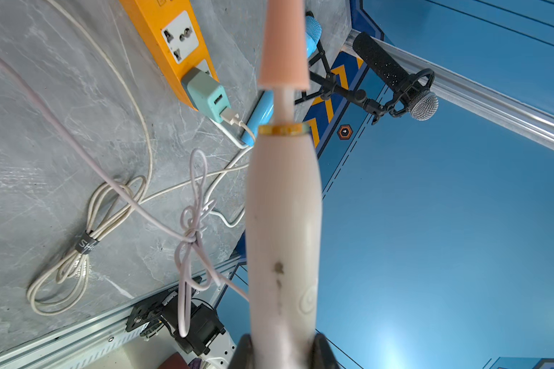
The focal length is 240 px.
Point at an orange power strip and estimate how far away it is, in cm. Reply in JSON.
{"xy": [147, 28], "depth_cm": 21.9}
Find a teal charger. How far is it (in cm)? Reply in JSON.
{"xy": [206, 95], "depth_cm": 25.6}
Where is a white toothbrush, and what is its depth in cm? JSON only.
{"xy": [282, 241], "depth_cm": 6.6}
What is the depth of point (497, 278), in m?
0.619
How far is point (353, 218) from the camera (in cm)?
73.6
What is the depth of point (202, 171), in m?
0.430
